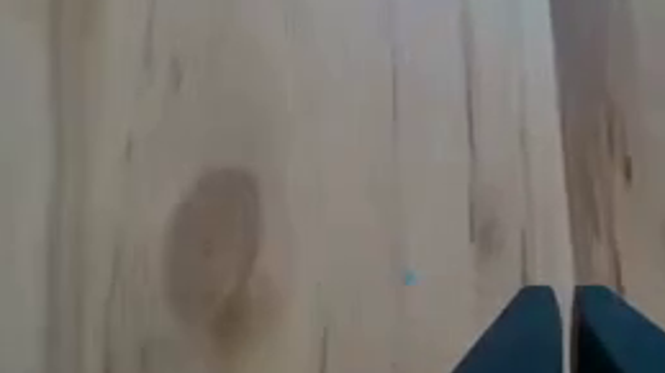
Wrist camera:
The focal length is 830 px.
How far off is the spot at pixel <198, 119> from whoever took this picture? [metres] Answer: Around 0.165 m
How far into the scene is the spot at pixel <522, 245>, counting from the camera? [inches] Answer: Around 5.9 in
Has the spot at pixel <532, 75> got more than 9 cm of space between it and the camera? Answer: Yes
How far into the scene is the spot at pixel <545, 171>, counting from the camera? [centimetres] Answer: Around 15.2 cm
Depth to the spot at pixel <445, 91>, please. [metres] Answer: Around 0.159 m
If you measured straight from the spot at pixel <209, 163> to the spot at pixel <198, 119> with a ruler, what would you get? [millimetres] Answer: Around 9 mm
